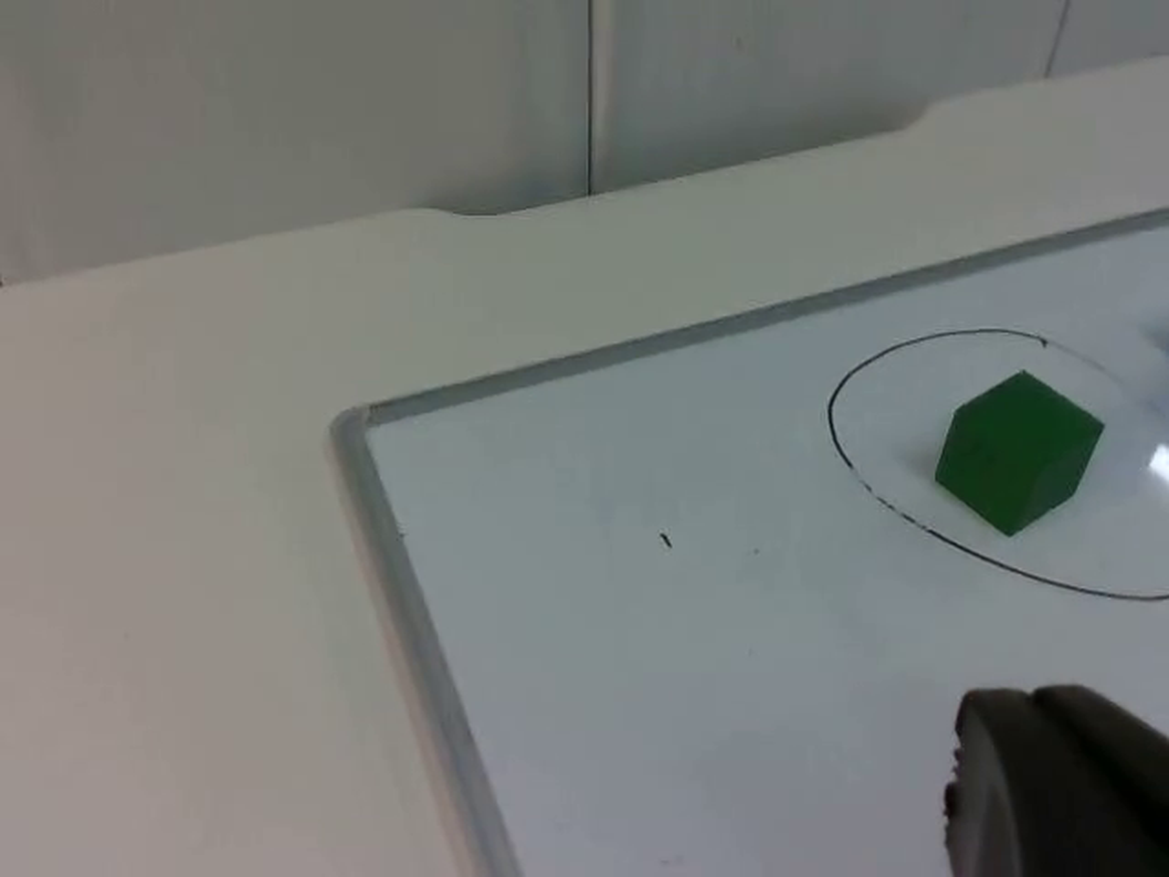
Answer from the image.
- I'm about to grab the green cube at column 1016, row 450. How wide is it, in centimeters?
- 7.3 centimeters
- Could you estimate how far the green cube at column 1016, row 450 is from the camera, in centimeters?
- 52.8 centimeters
